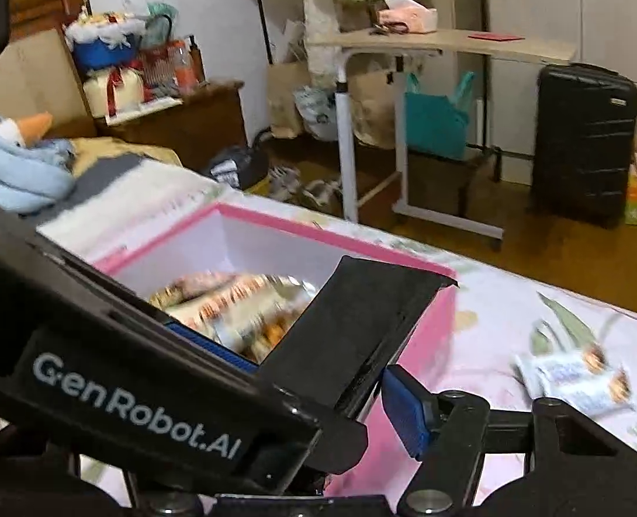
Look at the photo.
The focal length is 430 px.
Where along the depth axis is the black suitcase seen at x=584, y=141, counting from the camera? A rough figure will do. Tell me briefly. Answer: Looks like 1211 mm.
Where along the depth axis is the rolling side table seen at x=440, y=42, counting from the camera? A rough figure will do. Tell me briefly. Answer: Looks like 813 mm.
Where along the depth axis is the spot at pixel x=173, y=453, counting from the camera? A rough figure will do. Tell me briefly. Answer: Looks like 64 mm.
Where along the depth axis is the spot at pixel x=446, y=203, counting from the camera? A rough figure will do. Tell me briefly. Answer: Looks like 1463 mm.
Where along the depth axis is the spot at pixel x=356, y=285, counting from the camera? A rough figure will do. Tell me briefly. Answer: Looks like 167 mm.
